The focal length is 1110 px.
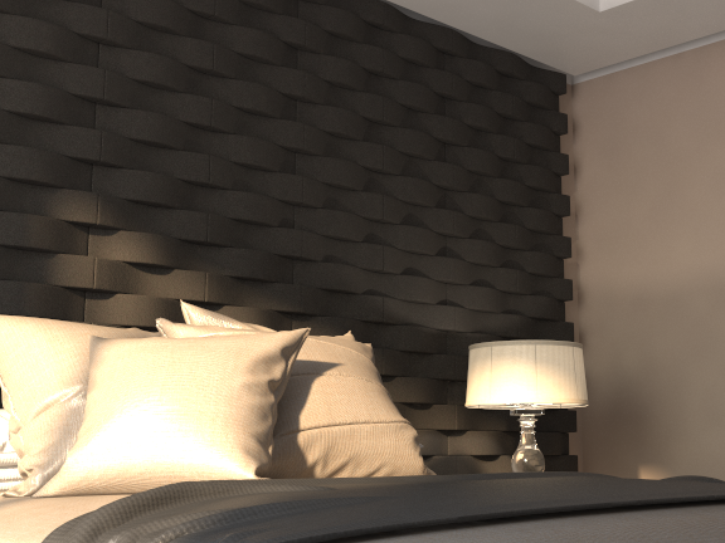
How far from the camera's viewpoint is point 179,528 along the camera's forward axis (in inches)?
62.6

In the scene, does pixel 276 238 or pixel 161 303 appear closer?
pixel 161 303

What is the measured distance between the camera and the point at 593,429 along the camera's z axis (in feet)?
16.6

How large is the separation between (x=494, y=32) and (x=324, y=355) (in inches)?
94.5

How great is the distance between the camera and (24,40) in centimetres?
337

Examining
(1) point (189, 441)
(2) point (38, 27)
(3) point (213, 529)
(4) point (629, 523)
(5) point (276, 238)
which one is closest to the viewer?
(3) point (213, 529)

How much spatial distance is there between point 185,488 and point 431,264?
268 cm

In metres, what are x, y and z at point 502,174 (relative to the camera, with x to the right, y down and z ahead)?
(0.62, -0.43, 4.86)

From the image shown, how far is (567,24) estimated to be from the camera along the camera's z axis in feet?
15.2

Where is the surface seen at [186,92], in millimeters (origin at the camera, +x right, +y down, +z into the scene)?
(-585, -603, 3759)

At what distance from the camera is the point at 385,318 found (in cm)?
422

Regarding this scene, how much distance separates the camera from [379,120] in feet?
14.2

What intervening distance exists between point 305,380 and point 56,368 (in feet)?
1.90

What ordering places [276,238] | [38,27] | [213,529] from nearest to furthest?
[213,529] → [38,27] → [276,238]

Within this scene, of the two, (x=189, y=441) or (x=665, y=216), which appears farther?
(x=665, y=216)

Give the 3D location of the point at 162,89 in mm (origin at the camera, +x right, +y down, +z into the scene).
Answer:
(-654, -602, 3709)

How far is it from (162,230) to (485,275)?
158 centimetres

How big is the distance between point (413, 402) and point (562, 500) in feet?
8.05

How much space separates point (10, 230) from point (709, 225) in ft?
9.52

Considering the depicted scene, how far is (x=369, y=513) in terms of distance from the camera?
162cm

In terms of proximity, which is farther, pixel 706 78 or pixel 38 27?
pixel 706 78

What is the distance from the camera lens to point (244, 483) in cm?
207

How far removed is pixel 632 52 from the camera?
494 centimetres
